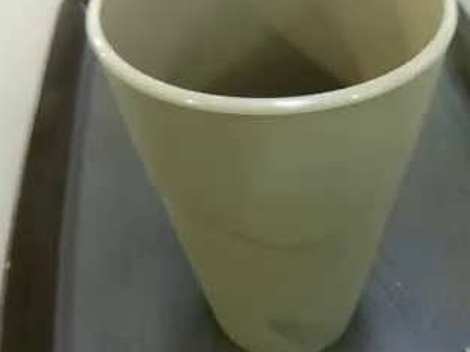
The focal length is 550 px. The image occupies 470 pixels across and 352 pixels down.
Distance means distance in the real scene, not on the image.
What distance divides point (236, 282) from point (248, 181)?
60 millimetres

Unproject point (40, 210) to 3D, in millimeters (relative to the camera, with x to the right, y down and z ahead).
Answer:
(-105, 18, 283)

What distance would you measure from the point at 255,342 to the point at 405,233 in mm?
101

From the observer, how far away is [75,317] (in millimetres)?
254

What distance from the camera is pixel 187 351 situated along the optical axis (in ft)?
0.781

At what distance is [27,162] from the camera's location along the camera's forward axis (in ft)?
0.957

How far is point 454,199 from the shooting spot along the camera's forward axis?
10.94 inches

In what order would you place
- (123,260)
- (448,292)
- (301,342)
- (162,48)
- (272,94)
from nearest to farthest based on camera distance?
(162,48), (272,94), (301,342), (448,292), (123,260)

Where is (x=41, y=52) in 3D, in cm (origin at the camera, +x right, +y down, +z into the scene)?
(-15.6, -10.0, 41.6)

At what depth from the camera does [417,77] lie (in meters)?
0.105

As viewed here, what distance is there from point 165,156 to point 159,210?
0.174 metres

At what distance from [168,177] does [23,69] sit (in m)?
0.322

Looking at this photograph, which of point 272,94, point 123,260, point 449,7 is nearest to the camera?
point 449,7

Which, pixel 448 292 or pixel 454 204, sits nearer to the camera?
pixel 448 292

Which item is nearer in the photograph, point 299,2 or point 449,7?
point 449,7

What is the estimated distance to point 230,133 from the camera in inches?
4.10

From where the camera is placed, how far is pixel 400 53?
150mm

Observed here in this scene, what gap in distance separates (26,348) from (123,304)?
0.171ft

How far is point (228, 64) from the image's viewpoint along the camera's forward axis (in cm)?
18.0

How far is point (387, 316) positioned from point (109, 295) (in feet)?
0.438

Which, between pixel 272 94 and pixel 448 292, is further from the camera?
pixel 448 292

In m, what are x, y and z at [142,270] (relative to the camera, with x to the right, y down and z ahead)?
(-0.046, 0.047, 0.269)

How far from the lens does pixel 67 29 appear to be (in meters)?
0.391
